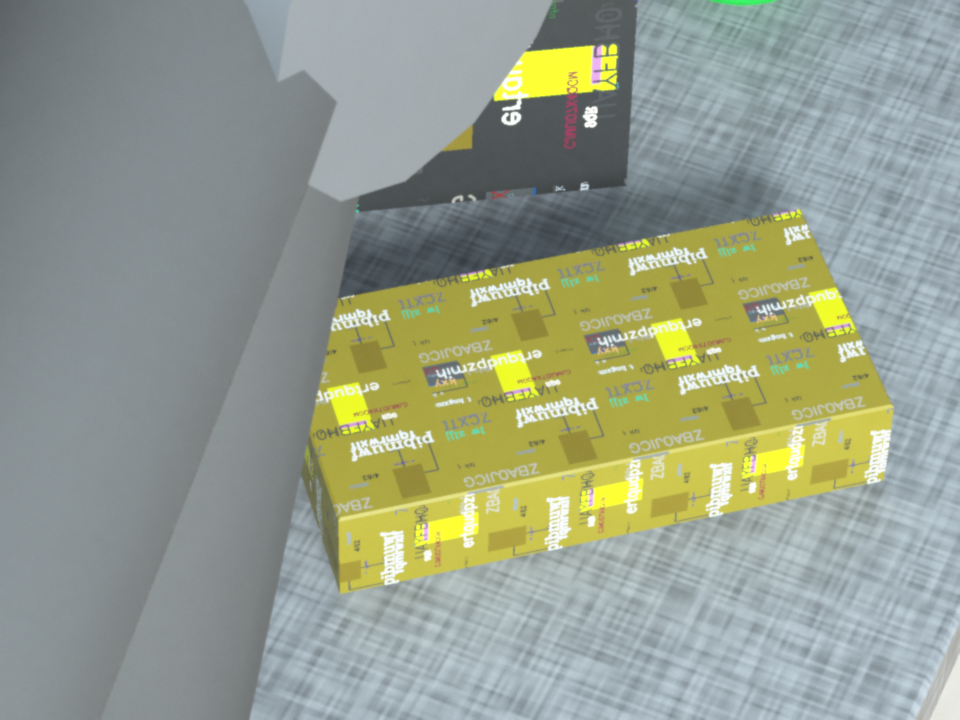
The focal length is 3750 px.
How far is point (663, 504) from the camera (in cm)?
114.3
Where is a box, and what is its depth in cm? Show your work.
Position in the image: (588, 400)
Endpoints: (558, 256), (617, 535)
Span in the image = √((617 − 558)² + (535 − 256)²) = 285 px
Physical span ≈ 9.3 cm
Depth = focal length × physical span / span in the image = 3750 × 9.3 / 285 = 122.4 cm
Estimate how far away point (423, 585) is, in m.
1.135
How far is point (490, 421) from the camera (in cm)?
113.2
